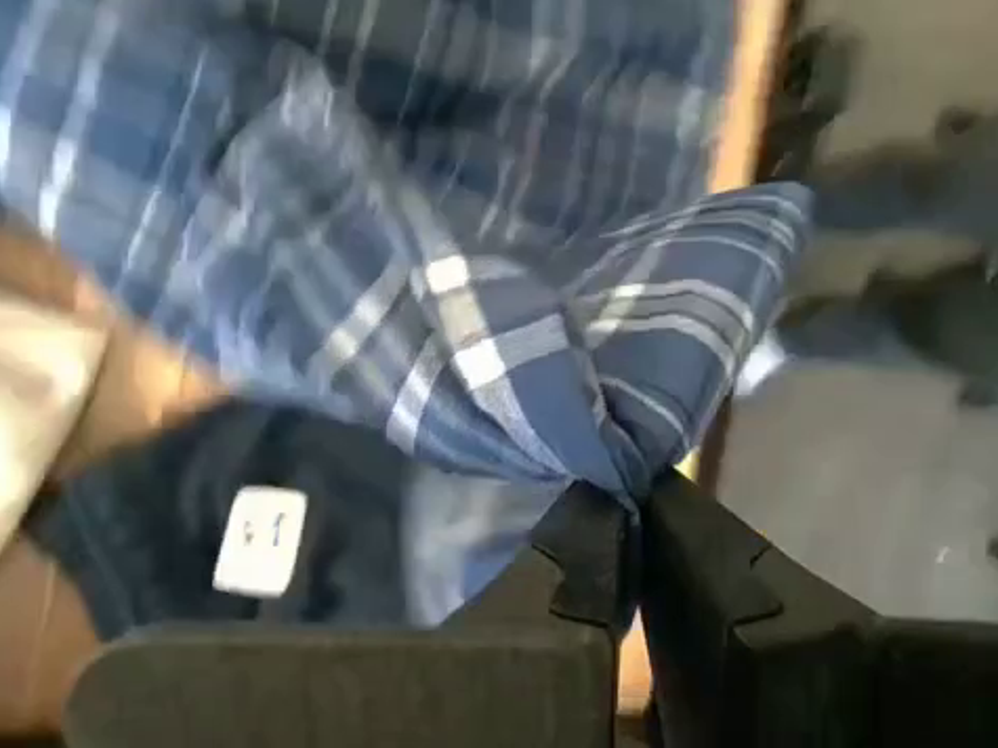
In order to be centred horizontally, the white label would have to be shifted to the right.
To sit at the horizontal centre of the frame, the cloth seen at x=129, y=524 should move right.
